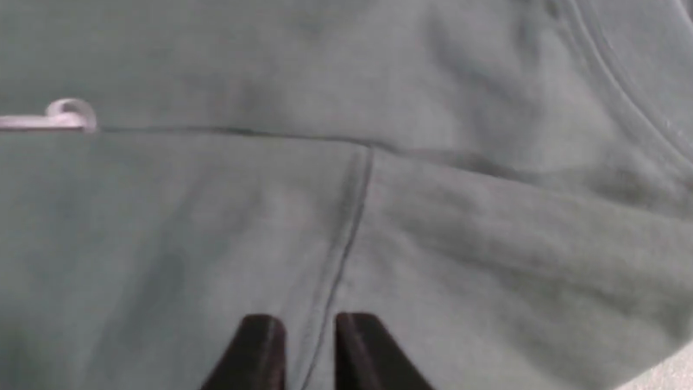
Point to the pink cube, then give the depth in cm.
I can't find the pink cube in this picture.

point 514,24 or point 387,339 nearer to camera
point 387,339

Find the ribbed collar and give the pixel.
624,60

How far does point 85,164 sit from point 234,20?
4.8 centimeters

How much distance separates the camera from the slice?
I can't find the slice in this picture.

